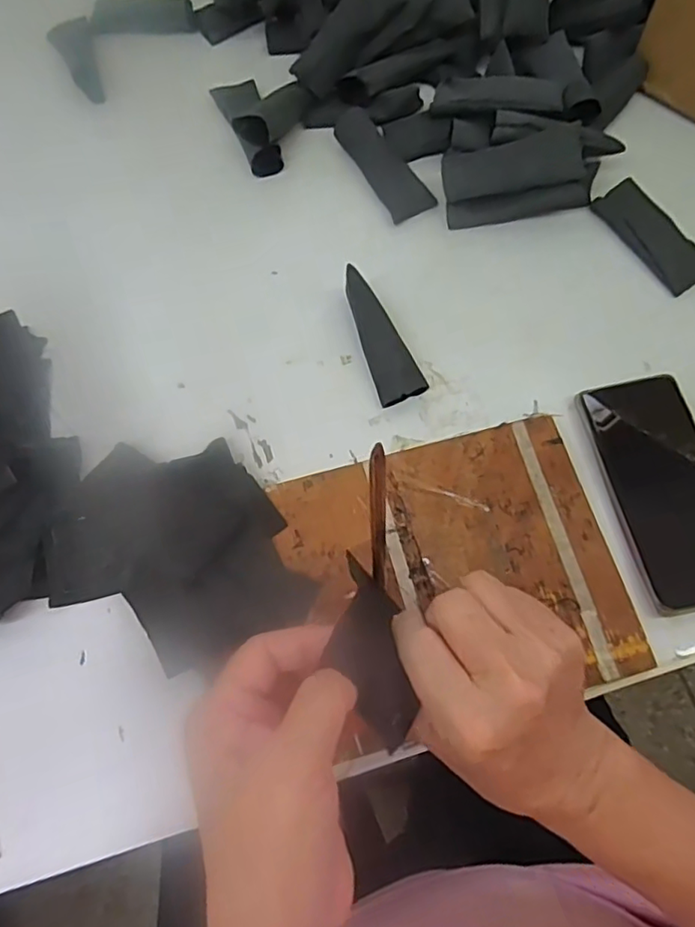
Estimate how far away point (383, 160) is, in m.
0.487
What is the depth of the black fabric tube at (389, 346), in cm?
43.8
